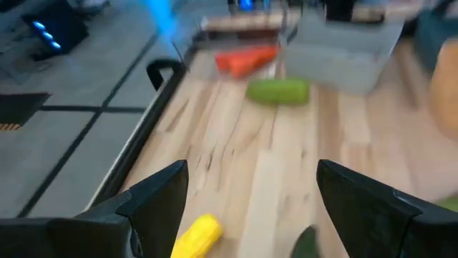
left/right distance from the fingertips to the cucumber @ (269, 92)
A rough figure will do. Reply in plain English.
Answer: Approximately 6 centimeters right.
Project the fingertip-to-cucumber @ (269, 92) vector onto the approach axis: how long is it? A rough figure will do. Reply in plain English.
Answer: 34 centimeters from the fingertips.
